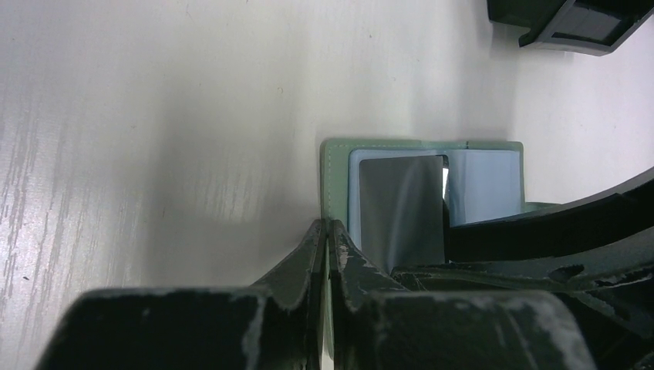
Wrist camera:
What's the distance to the surface at [114, 59] from the camera position in centimetres? -> 11.0
Depth of the surface at [19, 129] from the viewer in centimetres? -> 9.8
What's the depth to the surface at [535, 206] in centimetres? -> 24.5
Where along the depth axis is the surface at [586, 252], counting from the camera in centimetres? -> 10.5
Is the surface at [511, 285] at less than 20cm from the camera? Yes or no? -> Yes.
